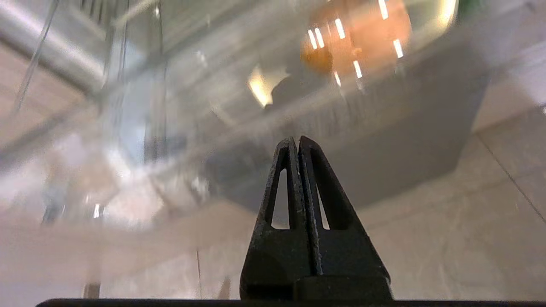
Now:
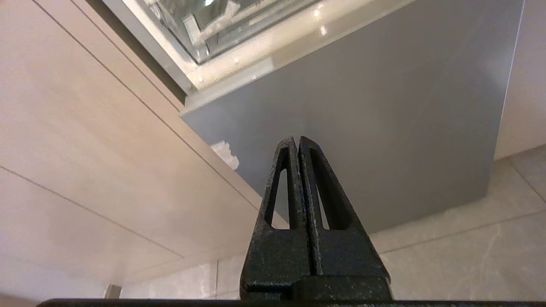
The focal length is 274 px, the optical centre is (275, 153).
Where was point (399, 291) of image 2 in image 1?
hidden
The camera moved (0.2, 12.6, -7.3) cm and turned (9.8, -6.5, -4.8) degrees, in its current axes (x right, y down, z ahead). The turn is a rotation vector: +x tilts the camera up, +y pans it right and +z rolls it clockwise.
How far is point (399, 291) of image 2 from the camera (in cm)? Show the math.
Match in image 1: hidden, so can't triangulate
Depth: about 90.9 cm
